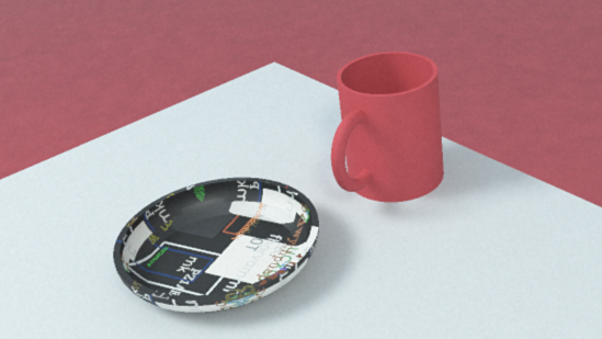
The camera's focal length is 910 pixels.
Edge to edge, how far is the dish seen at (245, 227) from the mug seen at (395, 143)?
about 2.2 cm
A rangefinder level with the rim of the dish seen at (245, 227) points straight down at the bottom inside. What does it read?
about 2.1 cm
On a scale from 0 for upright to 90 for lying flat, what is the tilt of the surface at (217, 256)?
about 90°
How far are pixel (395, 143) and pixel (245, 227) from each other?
about 12.4 cm
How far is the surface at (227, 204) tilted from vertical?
about 47°
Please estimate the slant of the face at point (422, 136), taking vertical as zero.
about 0°
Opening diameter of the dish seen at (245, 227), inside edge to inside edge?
about 13.0 cm
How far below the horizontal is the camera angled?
about 31°
